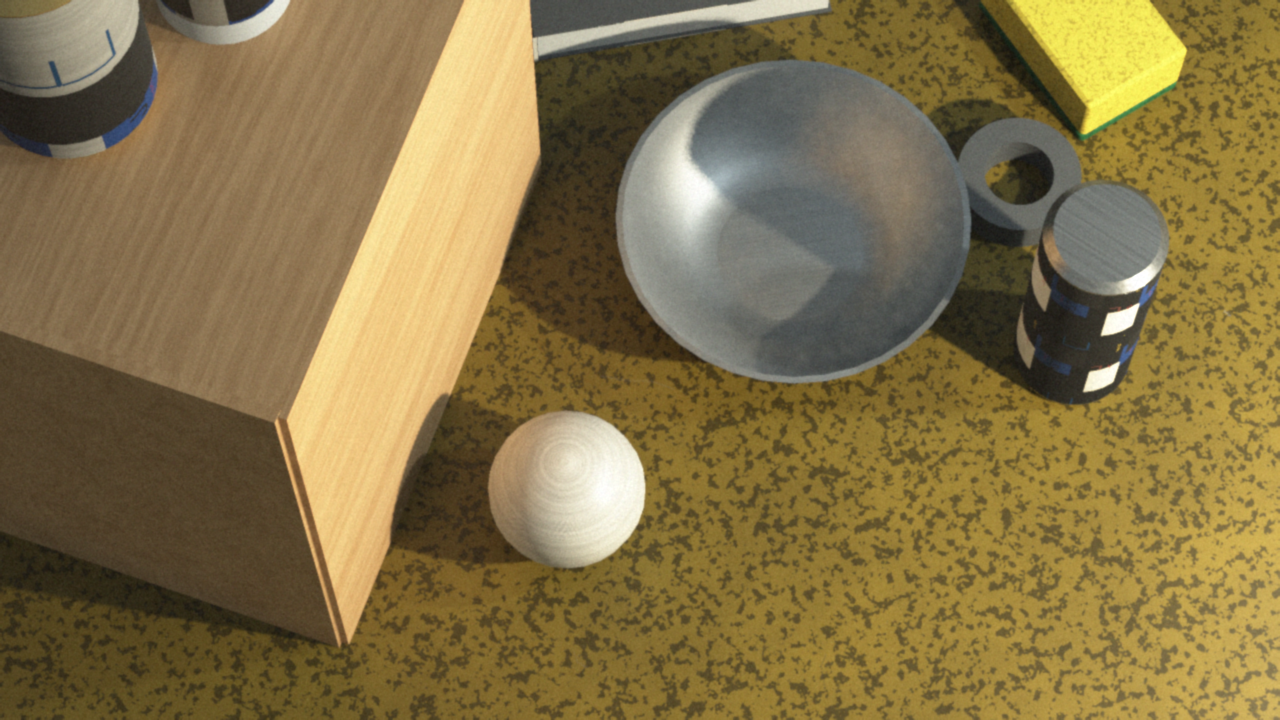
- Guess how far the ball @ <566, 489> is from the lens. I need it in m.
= 1.45
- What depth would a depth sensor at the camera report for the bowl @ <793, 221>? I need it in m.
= 1.57
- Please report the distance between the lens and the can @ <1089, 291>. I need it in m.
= 1.42
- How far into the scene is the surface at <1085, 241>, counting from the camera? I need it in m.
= 1.42
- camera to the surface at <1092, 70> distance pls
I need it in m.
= 1.56
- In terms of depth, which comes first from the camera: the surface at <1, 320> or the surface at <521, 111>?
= surface at <1, 320>
